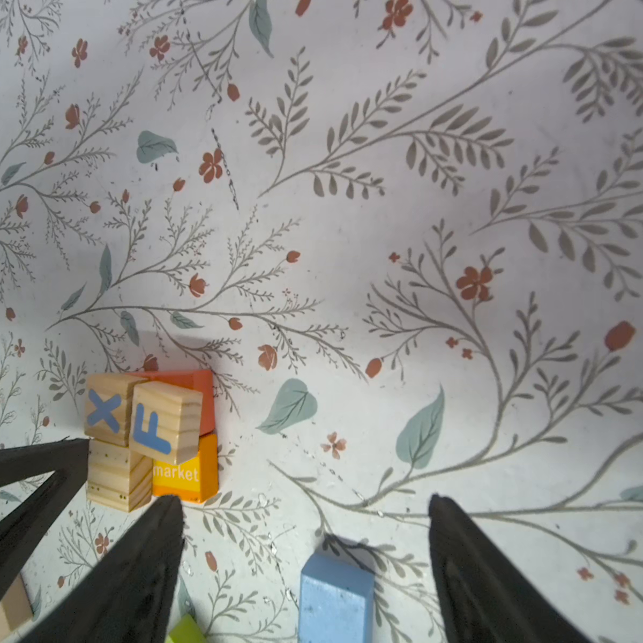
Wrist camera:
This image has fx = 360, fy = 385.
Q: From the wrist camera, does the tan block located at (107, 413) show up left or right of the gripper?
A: left
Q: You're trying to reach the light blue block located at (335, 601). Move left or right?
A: right
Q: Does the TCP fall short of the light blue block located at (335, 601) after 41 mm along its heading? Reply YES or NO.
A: NO
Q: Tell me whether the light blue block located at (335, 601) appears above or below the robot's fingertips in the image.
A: below
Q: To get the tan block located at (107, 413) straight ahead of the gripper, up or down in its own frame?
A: down
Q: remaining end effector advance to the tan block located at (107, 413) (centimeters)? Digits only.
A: 7.8
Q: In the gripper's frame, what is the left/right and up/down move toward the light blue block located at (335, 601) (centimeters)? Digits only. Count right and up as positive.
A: (1.3, -7.5)
